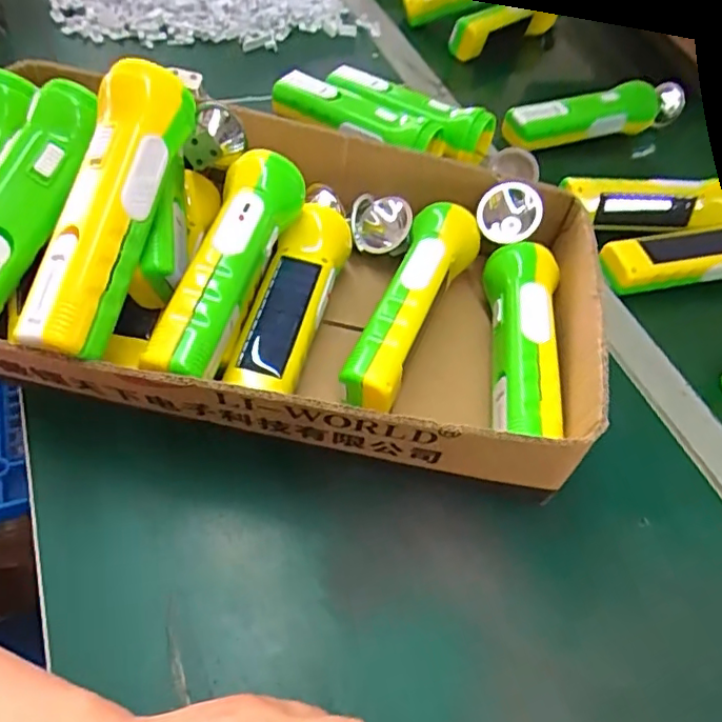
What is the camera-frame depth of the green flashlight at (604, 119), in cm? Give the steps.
Edge pixels: (502, 137), (685, 95)
Real size across the line of sight: about 19.5 cm
Apparent size = sqrt((685 - 502)^2 + (137 - 95)^2) = 188 px
Focal length: about 610 px
Depth = focal length * real size / apparent size = 610 * 19.5 / 188 = 63.3 cm
